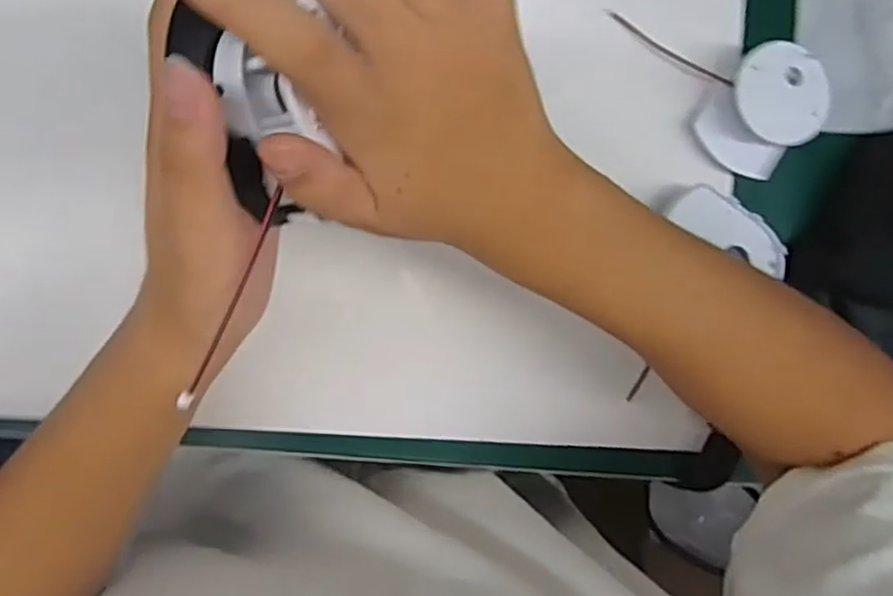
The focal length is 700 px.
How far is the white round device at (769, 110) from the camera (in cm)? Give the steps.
Edges: (816, 59), (718, 164)
Actual span ≈ 9.2 cm
Apparent span = √((816 − 718)² + (164 − 59)²) = 144 px
Distance from the camera = focal length × actual span ÷ apparent span = 700 × 9.2 ÷ 144 = 44.7 cm
